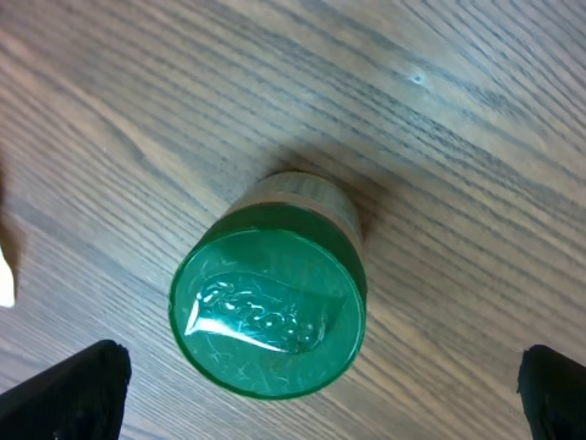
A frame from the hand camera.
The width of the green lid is 6.1 centimeters.
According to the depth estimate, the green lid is 12.0 centimeters from the camera.
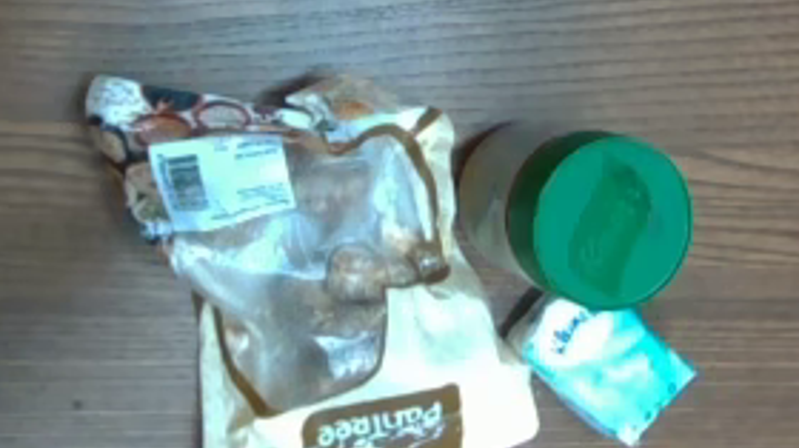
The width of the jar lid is 6.8 centimeters.
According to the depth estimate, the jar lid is 34.1 centimeters from the camera.
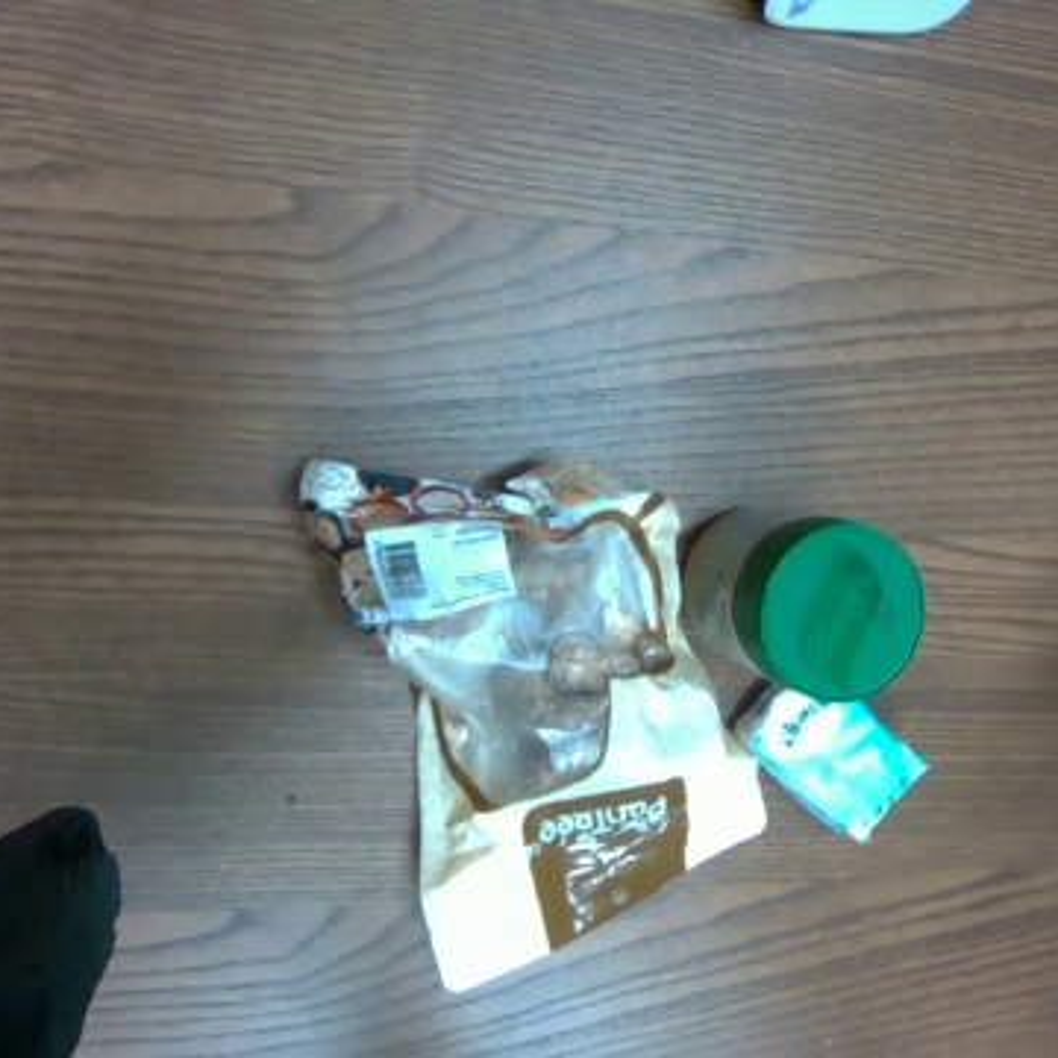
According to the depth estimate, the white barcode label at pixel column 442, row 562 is 34.6 centimeters from the camera.
